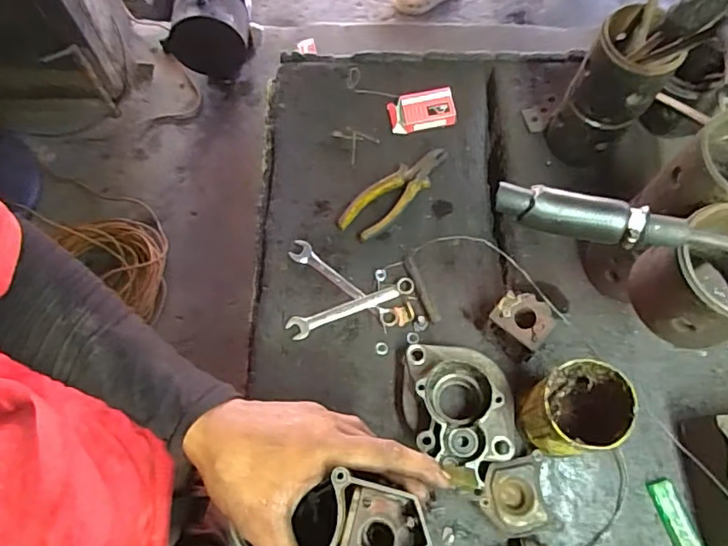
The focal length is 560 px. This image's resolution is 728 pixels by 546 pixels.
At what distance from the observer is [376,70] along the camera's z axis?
722 mm

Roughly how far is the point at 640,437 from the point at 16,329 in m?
0.56

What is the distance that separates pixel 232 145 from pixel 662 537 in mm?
1459

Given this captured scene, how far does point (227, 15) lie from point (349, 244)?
3.976 feet

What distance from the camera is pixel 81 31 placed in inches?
57.18

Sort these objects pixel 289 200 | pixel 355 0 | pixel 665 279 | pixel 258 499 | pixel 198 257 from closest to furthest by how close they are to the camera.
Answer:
pixel 258 499 → pixel 665 279 → pixel 289 200 → pixel 198 257 → pixel 355 0

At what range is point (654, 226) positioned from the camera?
14.71 inches

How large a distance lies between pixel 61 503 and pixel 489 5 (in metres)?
2.43

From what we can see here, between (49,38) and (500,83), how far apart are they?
1.26 metres

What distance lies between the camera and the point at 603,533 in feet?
1.72

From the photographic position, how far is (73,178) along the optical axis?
163.7 centimetres

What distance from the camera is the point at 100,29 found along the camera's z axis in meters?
1.54

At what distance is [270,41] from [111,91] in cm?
53.4

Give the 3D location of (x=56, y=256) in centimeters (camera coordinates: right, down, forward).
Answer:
(-22.6, -1.2, 40.8)

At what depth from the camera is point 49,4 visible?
1.35 metres

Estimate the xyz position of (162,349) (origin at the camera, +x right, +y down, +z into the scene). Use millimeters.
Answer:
(-147, 56, 403)

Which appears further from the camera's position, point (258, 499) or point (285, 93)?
point (285, 93)

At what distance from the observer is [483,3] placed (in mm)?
2314

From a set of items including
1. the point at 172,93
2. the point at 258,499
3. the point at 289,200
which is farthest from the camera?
the point at 172,93

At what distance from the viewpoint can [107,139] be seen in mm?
1675

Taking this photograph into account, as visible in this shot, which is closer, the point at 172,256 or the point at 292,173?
the point at 292,173

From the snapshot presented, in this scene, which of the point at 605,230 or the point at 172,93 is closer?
the point at 605,230

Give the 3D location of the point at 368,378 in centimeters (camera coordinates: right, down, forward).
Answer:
(0.5, 11.3, 59.3)
